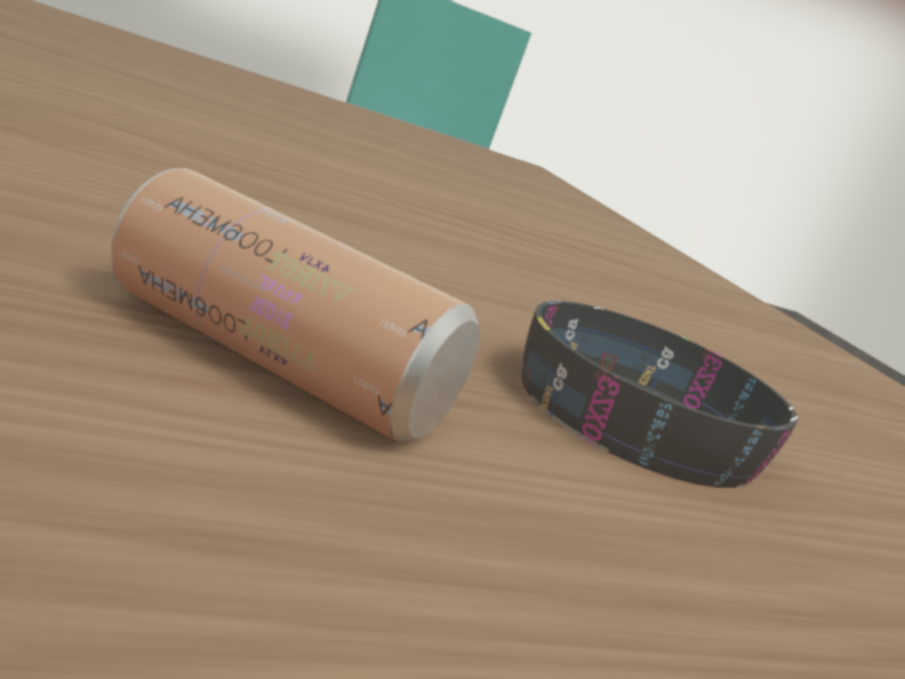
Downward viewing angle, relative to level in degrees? 17
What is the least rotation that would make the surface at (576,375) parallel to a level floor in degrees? 84
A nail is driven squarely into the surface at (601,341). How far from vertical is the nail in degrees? 80
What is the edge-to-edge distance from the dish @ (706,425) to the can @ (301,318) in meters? 0.062
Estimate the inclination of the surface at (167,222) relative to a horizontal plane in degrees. 61
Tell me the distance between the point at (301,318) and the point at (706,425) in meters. 0.169
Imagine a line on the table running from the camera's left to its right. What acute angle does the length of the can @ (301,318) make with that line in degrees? 26
